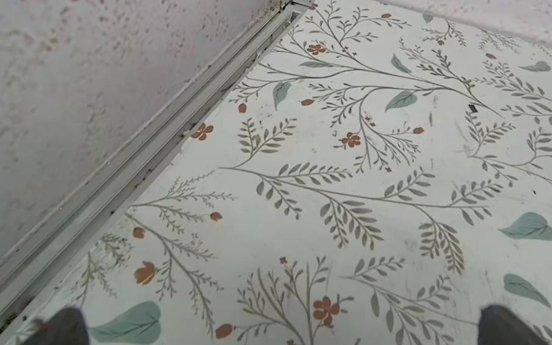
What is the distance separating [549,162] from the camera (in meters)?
0.274

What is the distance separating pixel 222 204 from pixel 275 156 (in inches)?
1.87

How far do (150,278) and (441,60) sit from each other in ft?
0.909

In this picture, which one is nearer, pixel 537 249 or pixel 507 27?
pixel 537 249

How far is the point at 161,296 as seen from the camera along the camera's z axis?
0.736 feet

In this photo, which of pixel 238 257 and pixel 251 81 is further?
pixel 251 81

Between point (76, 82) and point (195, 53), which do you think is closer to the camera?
point (76, 82)

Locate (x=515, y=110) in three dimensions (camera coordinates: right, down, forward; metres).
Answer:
(0.182, -0.045, 0.305)

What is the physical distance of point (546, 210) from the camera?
25.2cm

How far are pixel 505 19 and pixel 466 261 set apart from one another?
27.1cm

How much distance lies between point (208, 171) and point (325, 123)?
90 millimetres

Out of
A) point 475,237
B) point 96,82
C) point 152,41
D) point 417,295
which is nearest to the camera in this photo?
point 417,295

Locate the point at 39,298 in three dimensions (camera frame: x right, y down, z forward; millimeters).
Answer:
(-121, 58, 227)

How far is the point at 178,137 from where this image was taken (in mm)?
297

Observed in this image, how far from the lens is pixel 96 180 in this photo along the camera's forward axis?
1.028 ft

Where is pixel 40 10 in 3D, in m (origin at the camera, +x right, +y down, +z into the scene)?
(-0.137, -0.089, 0.231)

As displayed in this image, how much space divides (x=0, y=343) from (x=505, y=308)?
0.234m

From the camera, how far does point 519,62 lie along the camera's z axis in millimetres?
339

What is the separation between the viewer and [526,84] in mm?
323

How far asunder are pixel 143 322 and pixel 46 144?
5.25 inches

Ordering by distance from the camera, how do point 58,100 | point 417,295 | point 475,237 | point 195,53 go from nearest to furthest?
1. point 417,295
2. point 475,237
3. point 58,100
4. point 195,53

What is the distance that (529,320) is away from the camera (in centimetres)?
21.4

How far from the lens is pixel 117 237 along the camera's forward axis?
0.802 ft
